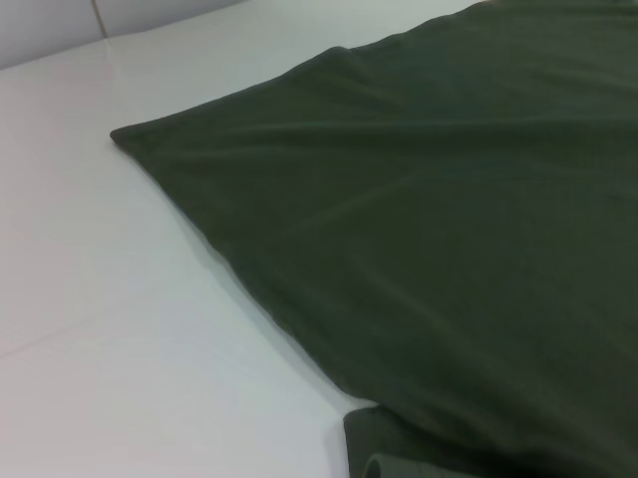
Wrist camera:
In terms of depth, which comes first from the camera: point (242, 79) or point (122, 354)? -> point (122, 354)
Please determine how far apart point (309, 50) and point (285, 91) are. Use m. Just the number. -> 0.107
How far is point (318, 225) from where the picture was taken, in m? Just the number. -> 0.382
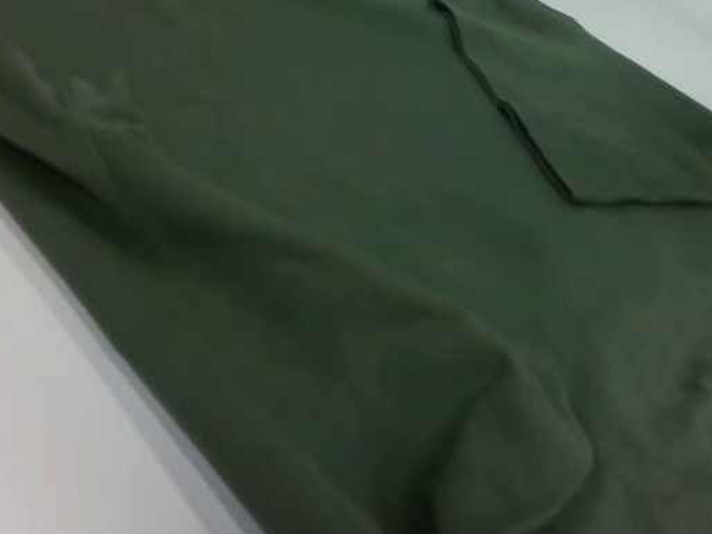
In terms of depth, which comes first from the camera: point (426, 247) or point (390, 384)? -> point (390, 384)
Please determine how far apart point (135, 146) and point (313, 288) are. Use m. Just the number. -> 0.087
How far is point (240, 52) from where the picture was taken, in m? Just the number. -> 0.387
